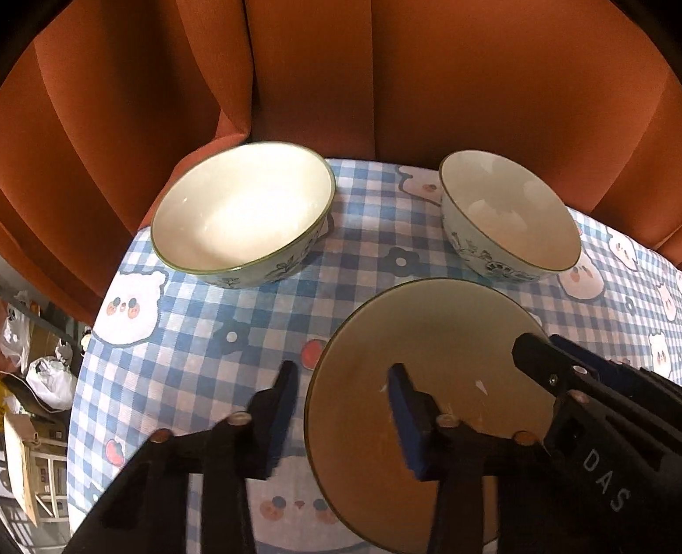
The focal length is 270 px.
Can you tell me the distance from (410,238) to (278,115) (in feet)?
0.576

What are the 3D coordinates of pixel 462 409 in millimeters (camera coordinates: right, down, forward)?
(67, 71, 124)

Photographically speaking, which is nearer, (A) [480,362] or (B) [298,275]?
(A) [480,362]

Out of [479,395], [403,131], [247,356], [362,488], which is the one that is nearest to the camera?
[362,488]

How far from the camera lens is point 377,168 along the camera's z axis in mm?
279

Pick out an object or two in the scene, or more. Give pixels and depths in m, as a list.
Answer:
- orange curtain (338, 72): 0.186 m
- wide beige bowl (426, 343): 0.127 m
- table (199, 387): 0.159 m

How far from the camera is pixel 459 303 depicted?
0.124 m

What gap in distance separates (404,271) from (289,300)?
9.3cm

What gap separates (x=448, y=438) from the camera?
2.42 inches

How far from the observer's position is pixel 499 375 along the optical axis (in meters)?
0.118

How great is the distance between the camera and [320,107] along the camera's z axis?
22.2 cm

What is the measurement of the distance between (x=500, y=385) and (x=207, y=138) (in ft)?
1.378

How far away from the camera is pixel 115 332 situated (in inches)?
6.97

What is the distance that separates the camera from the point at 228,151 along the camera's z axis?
0.187 metres

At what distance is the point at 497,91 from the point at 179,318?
35.0cm

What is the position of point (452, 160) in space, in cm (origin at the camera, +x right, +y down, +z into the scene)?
(8.6, -9.2, 18.4)

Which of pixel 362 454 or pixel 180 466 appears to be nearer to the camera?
pixel 180 466

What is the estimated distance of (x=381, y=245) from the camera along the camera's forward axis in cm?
22.5
